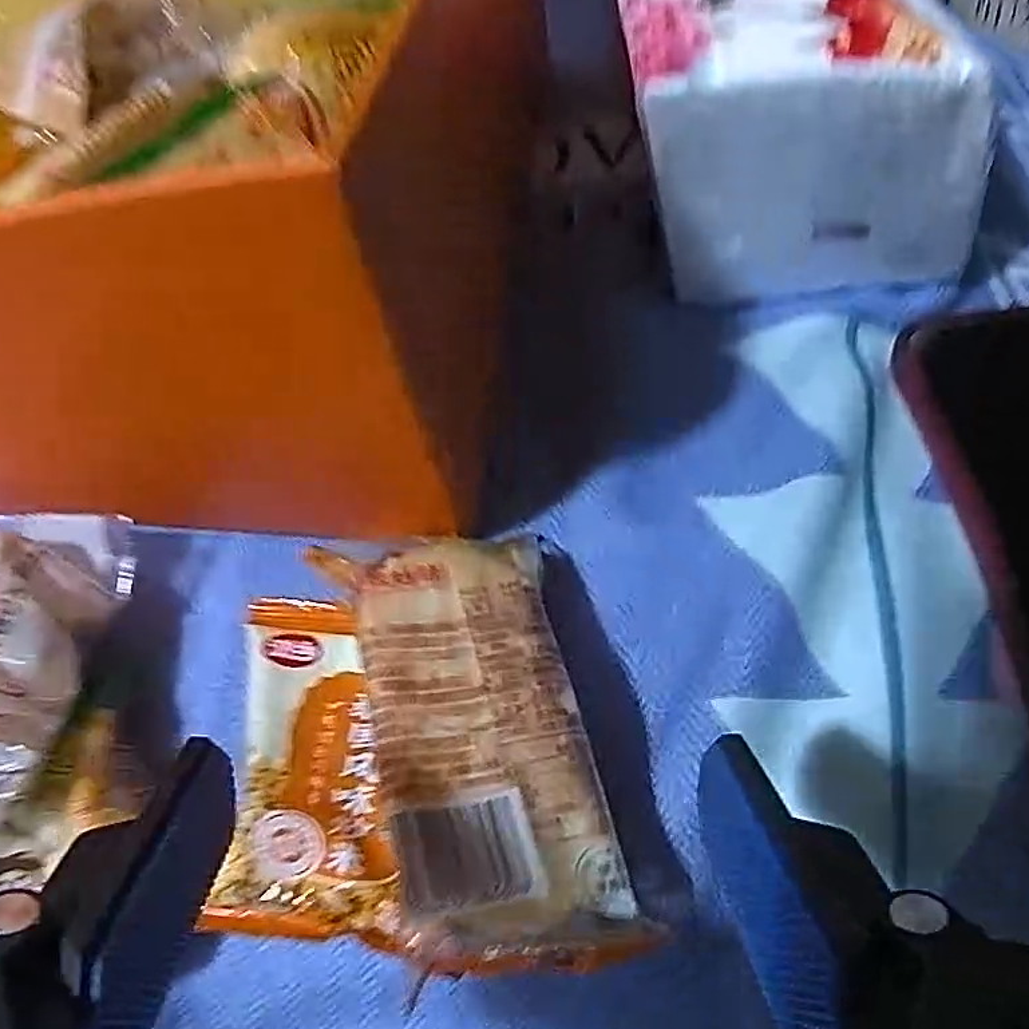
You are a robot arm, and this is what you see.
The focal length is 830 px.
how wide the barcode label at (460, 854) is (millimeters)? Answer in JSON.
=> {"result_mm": 23}
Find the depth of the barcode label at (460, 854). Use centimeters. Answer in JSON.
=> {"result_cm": 13.2}
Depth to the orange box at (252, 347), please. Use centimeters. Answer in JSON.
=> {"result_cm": 13.2}
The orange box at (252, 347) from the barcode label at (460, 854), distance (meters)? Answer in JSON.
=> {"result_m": 0.092}
